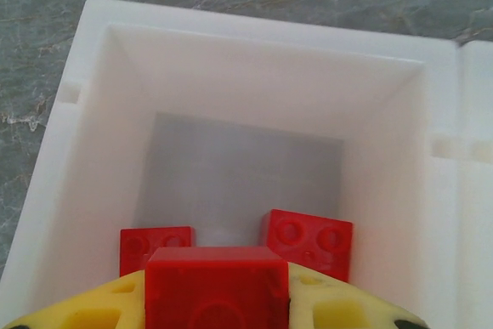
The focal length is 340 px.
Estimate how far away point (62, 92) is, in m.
0.103
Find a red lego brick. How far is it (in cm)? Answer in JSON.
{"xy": [218, 300], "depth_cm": 6.6}
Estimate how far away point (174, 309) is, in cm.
6.6
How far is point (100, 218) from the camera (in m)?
0.129
